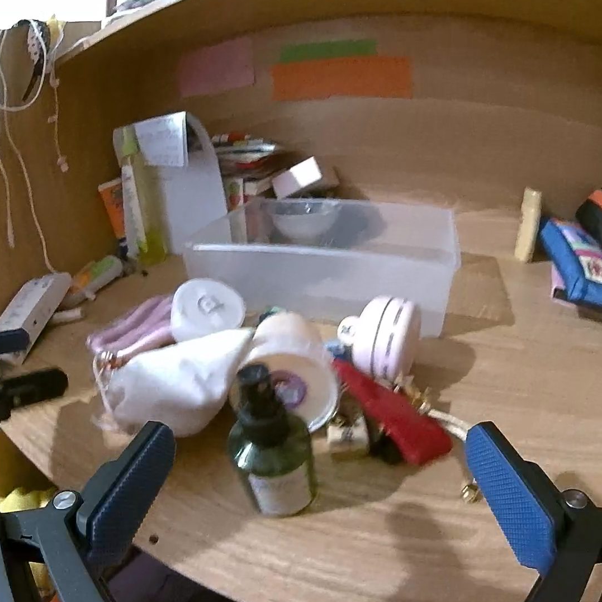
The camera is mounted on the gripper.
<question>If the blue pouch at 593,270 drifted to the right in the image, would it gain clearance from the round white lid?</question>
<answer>yes</answer>
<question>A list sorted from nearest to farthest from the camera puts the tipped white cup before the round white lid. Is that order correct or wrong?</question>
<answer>correct</answer>
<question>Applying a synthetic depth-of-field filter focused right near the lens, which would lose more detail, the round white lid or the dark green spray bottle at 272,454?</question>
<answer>the round white lid</answer>
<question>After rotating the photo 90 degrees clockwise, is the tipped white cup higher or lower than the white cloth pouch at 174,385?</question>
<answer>lower</answer>
